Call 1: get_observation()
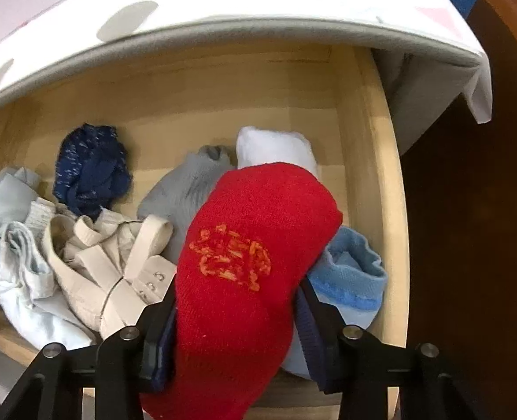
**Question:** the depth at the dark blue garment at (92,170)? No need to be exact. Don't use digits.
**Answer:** One hundred ninety-six millimetres.

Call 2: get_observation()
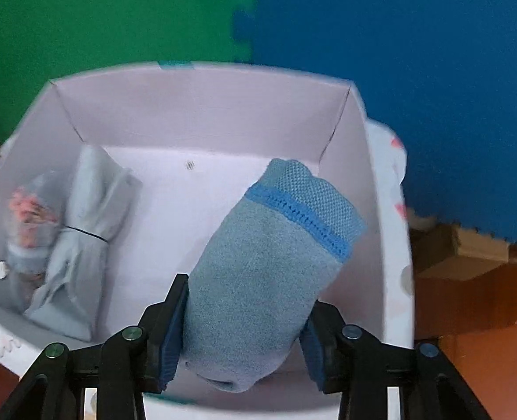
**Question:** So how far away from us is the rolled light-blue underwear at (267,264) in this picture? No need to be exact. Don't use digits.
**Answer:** Eighty-eight millimetres.

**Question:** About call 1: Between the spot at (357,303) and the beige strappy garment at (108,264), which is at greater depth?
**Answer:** The beige strappy garment at (108,264).

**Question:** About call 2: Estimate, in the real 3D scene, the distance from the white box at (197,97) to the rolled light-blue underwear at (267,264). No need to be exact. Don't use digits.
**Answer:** One hundred ninety-six millimetres.

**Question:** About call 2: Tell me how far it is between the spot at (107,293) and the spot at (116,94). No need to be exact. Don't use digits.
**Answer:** One hundred ninety-four millimetres.

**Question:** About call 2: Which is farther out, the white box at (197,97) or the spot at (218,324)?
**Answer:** The white box at (197,97).

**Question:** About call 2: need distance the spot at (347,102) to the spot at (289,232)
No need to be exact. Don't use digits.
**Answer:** One hundred seventy-four millimetres.

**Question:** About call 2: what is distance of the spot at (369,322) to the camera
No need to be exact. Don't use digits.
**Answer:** One hundred thirty-six millimetres.

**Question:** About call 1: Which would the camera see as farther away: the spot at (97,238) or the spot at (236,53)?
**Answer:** The spot at (236,53).

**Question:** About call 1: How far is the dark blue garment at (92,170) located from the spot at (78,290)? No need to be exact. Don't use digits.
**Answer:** One hundred six millimetres.

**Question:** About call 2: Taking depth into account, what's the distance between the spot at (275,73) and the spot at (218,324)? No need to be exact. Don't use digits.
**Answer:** One hundred ninety-five millimetres.

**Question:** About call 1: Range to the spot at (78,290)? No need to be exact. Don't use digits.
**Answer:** One hundred thirty-eight millimetres.

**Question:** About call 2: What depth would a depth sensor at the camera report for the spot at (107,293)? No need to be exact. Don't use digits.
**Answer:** Two hundred twenty-three millimetres.

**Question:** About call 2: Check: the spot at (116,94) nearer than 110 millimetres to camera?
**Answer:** No.

